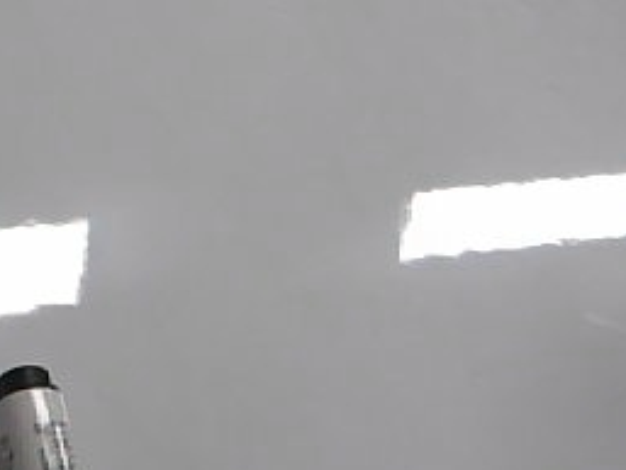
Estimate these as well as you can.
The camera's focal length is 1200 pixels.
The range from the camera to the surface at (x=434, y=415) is 365 mm.
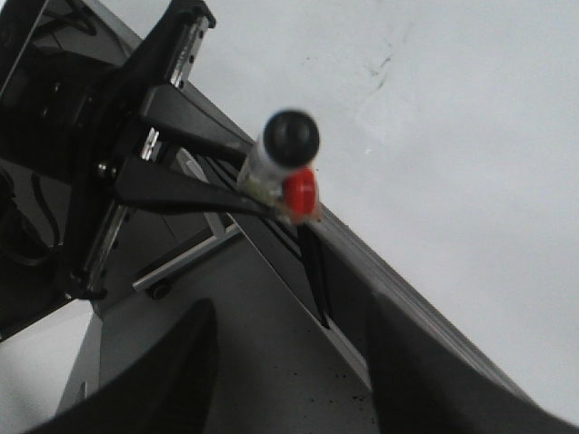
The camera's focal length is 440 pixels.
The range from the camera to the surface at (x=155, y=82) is 206 mm.
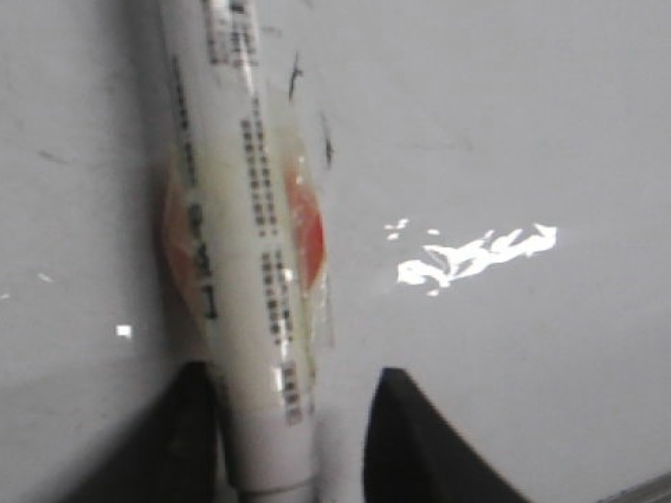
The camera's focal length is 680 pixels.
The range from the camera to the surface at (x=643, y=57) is 187 mm.
